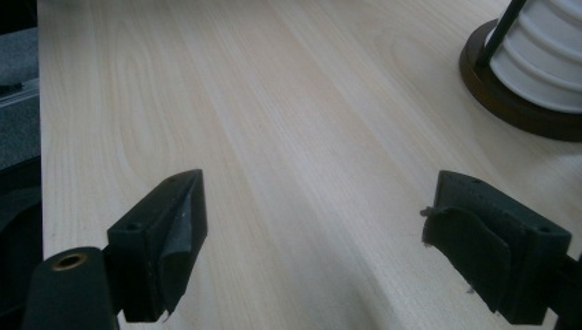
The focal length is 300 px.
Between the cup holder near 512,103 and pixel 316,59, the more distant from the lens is pixel 316,59.
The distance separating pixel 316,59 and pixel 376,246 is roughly 14 centimetres.
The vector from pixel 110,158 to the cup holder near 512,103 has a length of 24 centimetres.
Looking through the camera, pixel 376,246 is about 15 centimetres away.
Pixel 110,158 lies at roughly 18 centimetres from the camera.
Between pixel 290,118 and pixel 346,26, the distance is 10 centimetres.
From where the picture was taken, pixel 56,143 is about 18 centimetres away.
